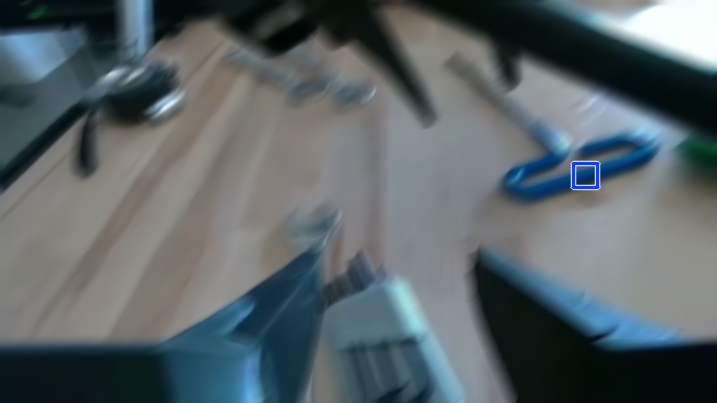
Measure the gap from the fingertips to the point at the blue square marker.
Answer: 7 in away.
